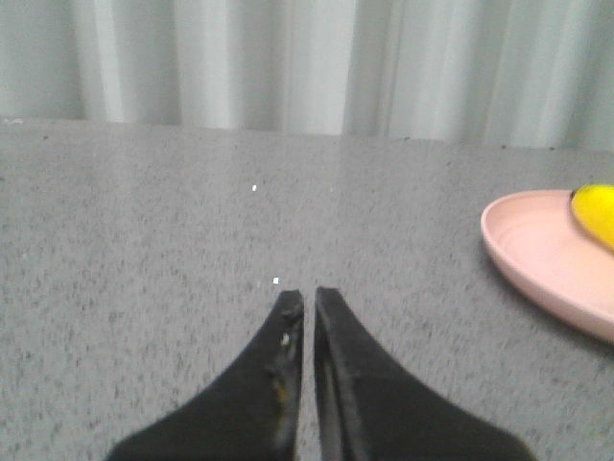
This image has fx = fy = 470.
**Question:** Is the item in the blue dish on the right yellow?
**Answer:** The item is yellow, but the dish is pink, not blue.

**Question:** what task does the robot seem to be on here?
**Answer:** Unclear, possibly moving a yellow item to or from a dish.

**Question:** What is the depth value of the plate at (537, 255), in m? Return JSON.
**Answer:** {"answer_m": 0.353}

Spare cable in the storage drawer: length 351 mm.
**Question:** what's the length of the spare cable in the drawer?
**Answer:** The spare cable is 351 mm long.

**Question:** How long would a straight line from the plate at (537, 255) to the point at (117, 210) be, in m? Return JSON.
**Answer:** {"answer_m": 0.331}

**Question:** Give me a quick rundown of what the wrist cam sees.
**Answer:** A grey speckled surface fills most of the view, with a pale, vertically ridged backdrop behind it. A pink dish holding something yellow is cut off at the right edge. Dark gripper fingers point up from the bottom of the frame.

**Question:** What depth does the camera see the point at (338, 442) at, in m? Return JSON.
**Answer:** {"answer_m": 0.070}

